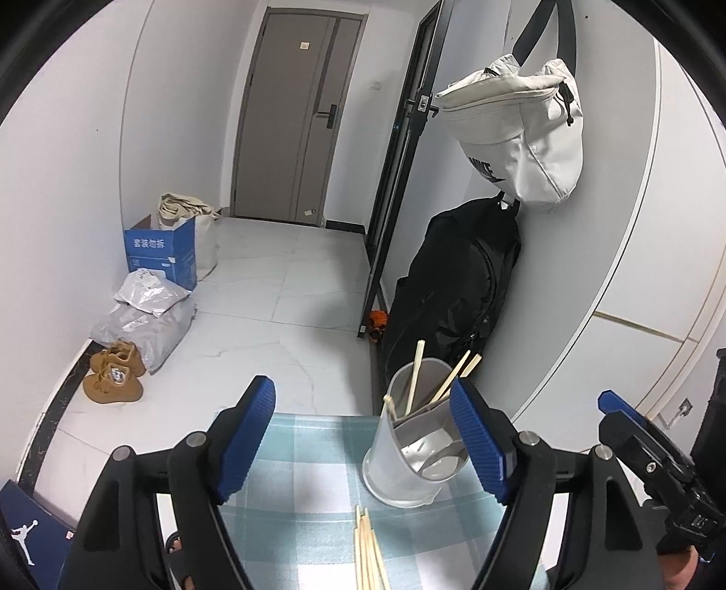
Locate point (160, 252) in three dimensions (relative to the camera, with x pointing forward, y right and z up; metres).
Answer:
(0.986, -0.864, 0.195)

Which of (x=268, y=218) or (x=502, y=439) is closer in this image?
(x=502, y=439)

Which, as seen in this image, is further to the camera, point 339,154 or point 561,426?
point 339,154

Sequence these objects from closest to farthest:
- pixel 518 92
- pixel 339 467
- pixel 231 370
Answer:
pixel 518 92, pixel 339 467, pixel 231 370

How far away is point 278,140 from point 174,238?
1481 mm

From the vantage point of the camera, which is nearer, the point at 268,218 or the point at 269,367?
the point at 269,367

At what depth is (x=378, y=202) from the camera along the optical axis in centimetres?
217.1

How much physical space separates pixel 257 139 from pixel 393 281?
67.85 inches

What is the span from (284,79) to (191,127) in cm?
95.2

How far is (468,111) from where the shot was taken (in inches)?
12.40

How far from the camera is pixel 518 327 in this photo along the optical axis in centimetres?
47.5

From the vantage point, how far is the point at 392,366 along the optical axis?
67.5cm

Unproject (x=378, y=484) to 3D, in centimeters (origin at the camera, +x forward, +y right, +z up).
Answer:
(29.0, 1.9, -22.9)

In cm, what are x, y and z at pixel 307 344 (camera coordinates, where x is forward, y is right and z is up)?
(115.9, -23.0, -20.5)

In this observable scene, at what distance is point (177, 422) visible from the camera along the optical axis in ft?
2.23

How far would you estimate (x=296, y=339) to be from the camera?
3.832ft

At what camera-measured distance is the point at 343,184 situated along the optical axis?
2292mm

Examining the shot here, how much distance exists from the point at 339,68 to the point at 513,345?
237.1cm

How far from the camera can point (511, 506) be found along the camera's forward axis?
47mm

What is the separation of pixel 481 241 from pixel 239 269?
1441 mm

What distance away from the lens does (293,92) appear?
1835 millimetres

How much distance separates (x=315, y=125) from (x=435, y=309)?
2.12 metres

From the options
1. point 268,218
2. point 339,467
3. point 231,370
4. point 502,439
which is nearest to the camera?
point 502,439
